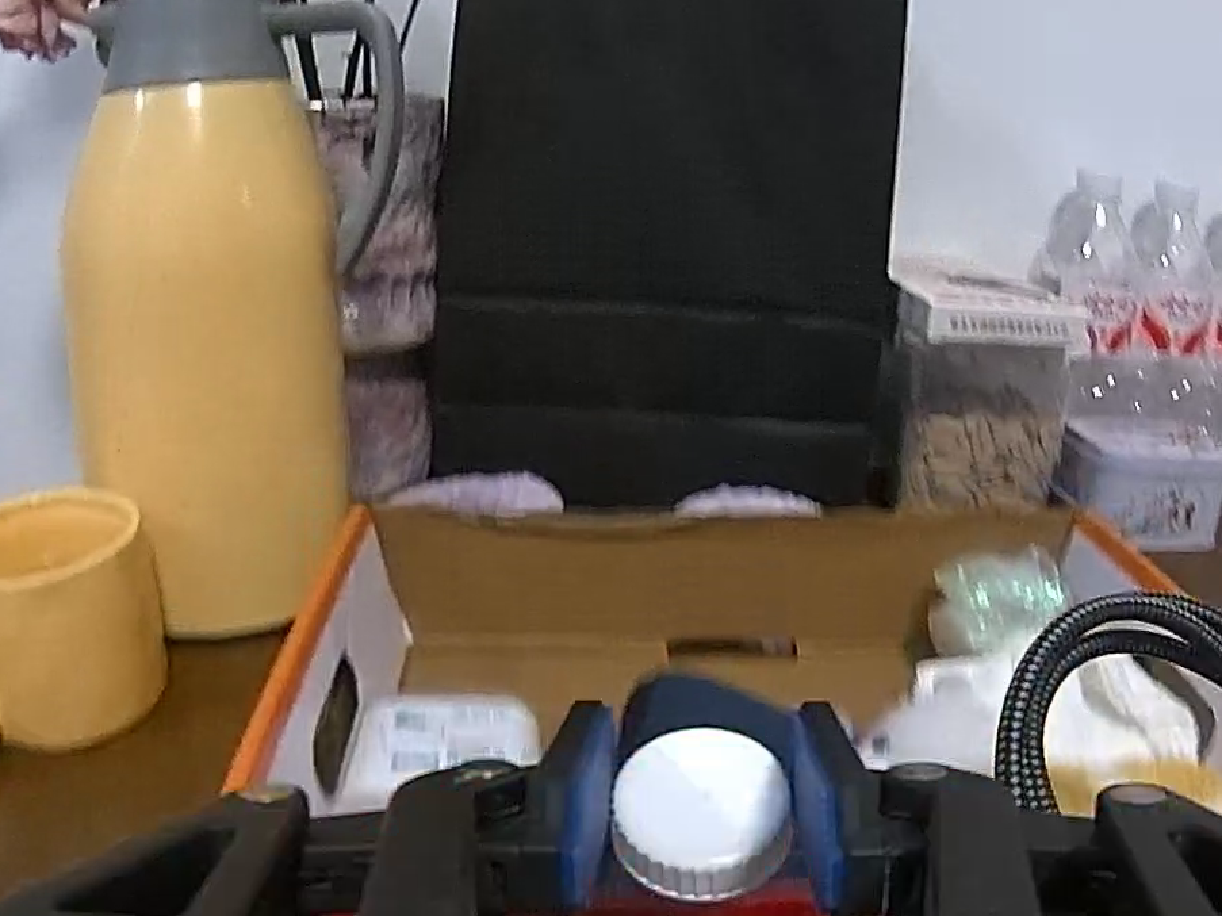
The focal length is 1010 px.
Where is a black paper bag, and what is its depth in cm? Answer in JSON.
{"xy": [674, 218], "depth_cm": 54.2}
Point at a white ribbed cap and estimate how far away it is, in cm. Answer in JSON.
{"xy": [700, 819], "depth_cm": 12.4}
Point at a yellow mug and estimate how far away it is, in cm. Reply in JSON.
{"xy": [35, 621], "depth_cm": 31.6}
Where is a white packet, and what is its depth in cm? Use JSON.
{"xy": [443, 731], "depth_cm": 31.2}
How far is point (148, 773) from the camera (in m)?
0.335
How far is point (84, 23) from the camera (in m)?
0.377
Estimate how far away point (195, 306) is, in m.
0.382
